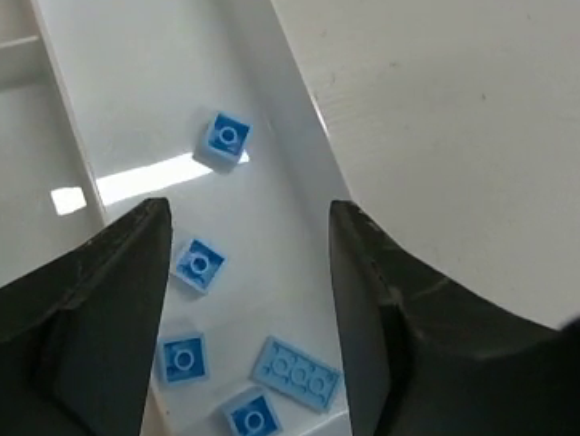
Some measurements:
Taking the small blue brick at pixel x=284, y=367 as the fixed target, in which direction, right or left, must the small blue lego at pixel x=180, y=353 travel within the frame?
Answer:
Right.
Is the width of the small blue brick at pixel x=284, y=367 too great for fingers that open to 34 mm?
Answer:
Nope.
